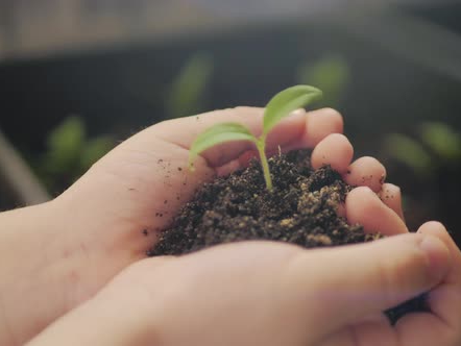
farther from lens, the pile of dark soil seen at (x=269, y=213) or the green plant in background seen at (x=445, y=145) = green plant in background
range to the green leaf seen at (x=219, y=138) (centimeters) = 32
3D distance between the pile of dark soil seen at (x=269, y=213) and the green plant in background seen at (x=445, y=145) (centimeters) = 29
